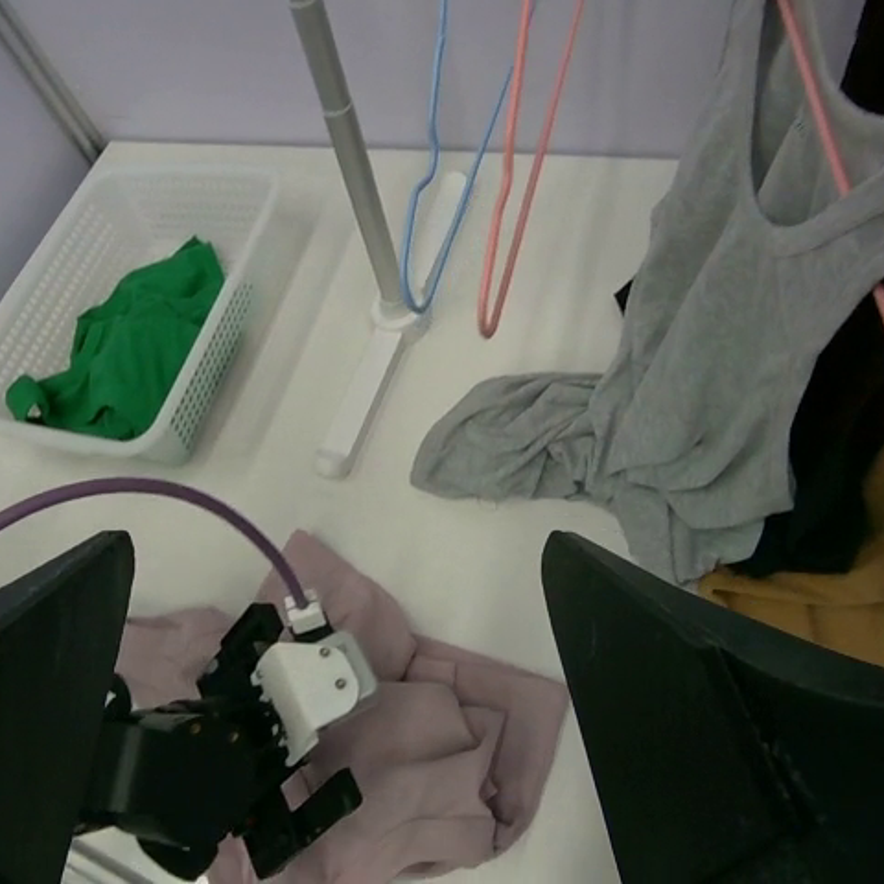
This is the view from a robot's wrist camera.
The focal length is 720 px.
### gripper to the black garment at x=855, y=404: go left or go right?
Relative to the gripper, the black garment at x=855, y=404 is on the right.

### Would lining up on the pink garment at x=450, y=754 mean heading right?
Yes

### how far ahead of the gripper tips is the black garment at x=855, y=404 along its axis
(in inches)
The forward distance from the fingertips along the gripper's axis to the black garment at x=855, y=404 is 7.1 inches.

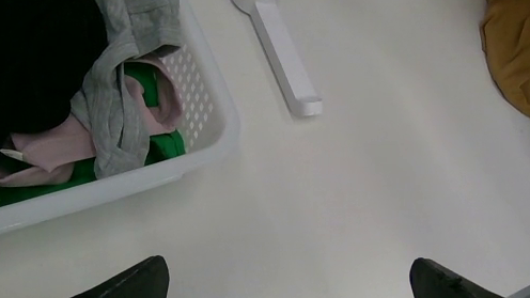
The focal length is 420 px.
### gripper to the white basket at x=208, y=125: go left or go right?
Relative to the gripper, the white basket is on the left.

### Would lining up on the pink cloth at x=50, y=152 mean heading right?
No

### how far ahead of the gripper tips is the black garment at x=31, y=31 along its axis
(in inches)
The forward distance from the fingertips along the gripper's axis to the black garment at x=31, y=31 is 7.2 inches.

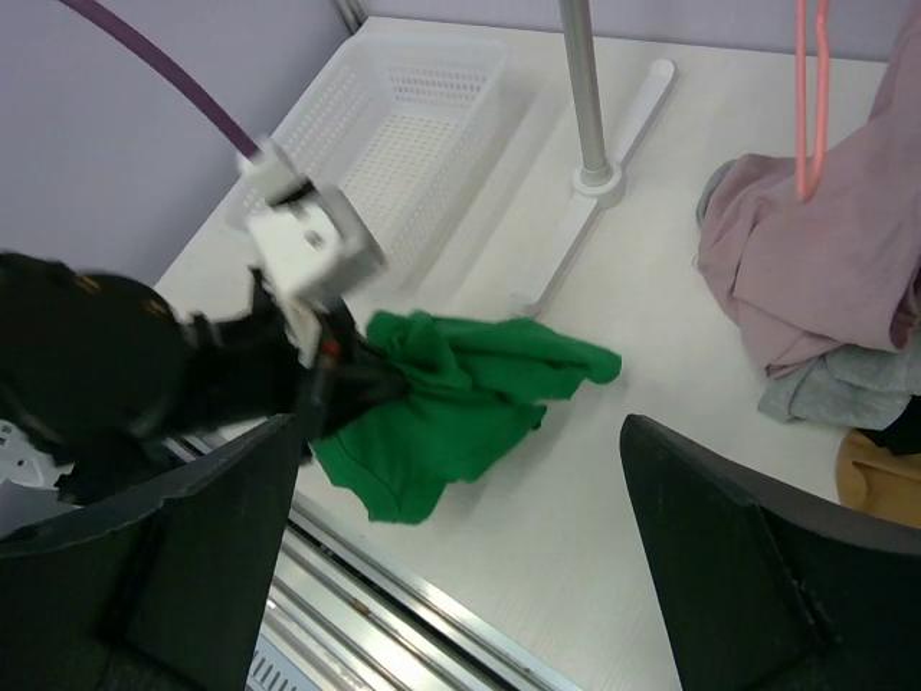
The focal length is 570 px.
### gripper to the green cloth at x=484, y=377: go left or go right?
Relative to the gripper, the green cloth at x=484, y=377 is on the right.

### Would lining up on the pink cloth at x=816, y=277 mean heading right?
Yes

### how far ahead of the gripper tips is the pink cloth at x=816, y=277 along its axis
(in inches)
The forward distance from the fingertips along the gripper's axis to the pink cloth at x=816, y=277 is 9.8 inches.

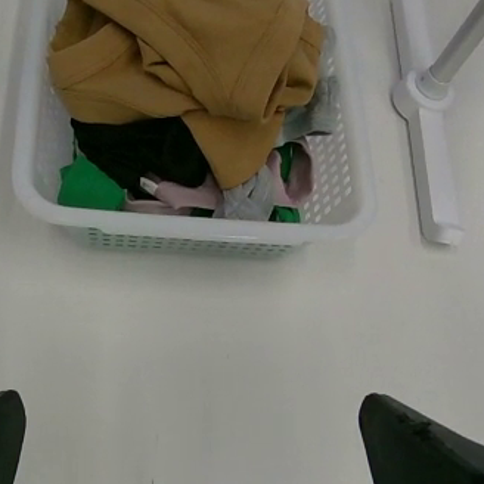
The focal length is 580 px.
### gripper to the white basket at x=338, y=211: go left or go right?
Relative to the gripper, the white basket is on the right.

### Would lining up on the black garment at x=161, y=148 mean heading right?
No

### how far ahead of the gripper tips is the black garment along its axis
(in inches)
The forward distance from the fingertips along the gripper's axis to the black garment is 11.6 inches.

